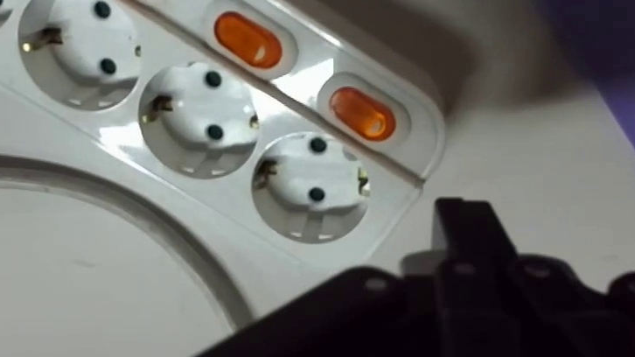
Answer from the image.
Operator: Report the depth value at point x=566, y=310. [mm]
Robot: 107 millimeters.
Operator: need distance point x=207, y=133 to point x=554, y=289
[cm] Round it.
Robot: 14 centimeters.
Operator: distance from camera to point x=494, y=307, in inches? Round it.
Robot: 4 inches.
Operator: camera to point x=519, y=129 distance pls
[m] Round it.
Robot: 0.23 meters.
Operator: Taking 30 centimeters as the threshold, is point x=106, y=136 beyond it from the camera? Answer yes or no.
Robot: No.
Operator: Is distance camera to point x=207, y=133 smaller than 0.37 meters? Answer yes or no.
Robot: Yes.
